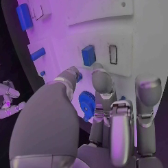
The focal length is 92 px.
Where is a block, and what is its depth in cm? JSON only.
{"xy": [87, 53], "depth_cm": 12.6}
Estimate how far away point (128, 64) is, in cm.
11.5
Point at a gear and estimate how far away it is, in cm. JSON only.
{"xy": [84, 103], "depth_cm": 21.0}
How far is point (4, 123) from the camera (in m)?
0.78
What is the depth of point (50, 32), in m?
0.19
